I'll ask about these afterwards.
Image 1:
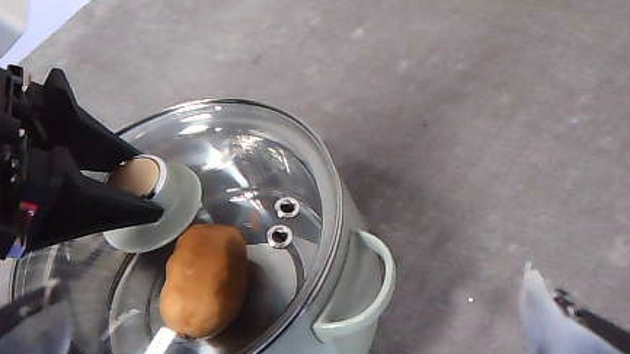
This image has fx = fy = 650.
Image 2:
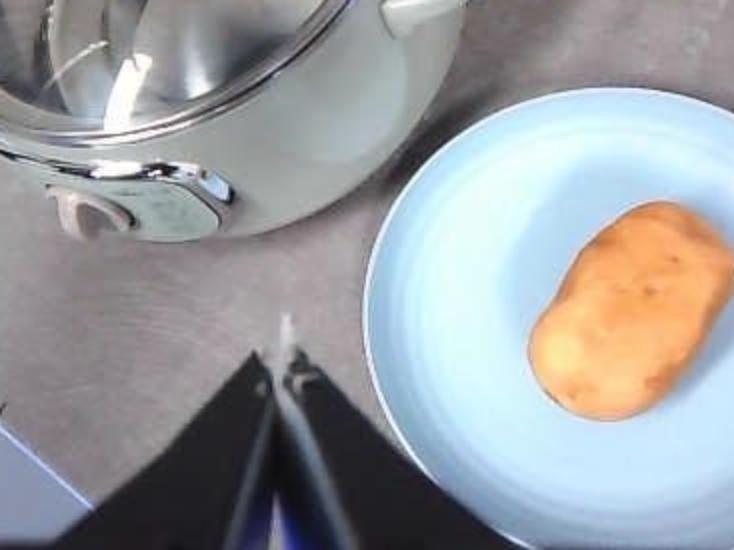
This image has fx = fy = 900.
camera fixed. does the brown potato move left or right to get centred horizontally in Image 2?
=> left
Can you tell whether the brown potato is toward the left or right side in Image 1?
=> left
